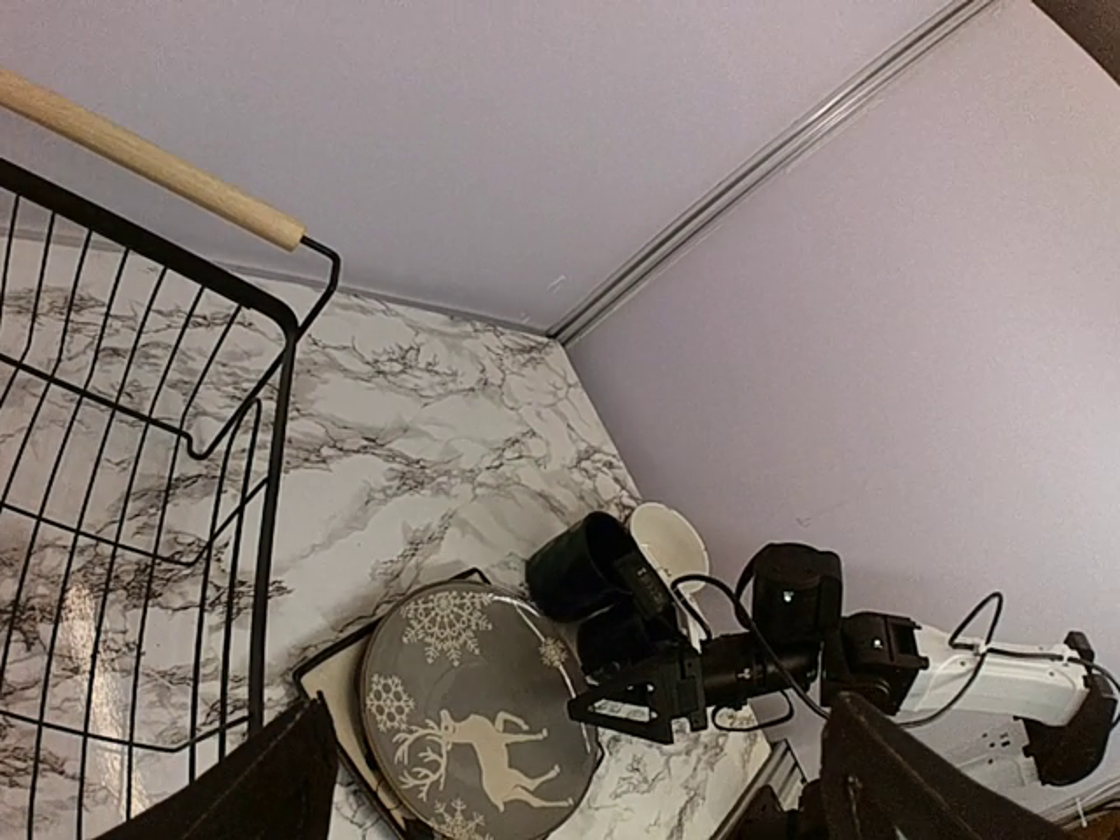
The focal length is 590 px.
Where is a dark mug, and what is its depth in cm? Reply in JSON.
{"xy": [573, 578], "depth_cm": 53.6}
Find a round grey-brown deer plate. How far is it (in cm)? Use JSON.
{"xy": [468, 681], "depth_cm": 43.0}
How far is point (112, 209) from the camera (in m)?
0.378
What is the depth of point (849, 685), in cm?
38.3
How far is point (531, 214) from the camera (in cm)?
68.3
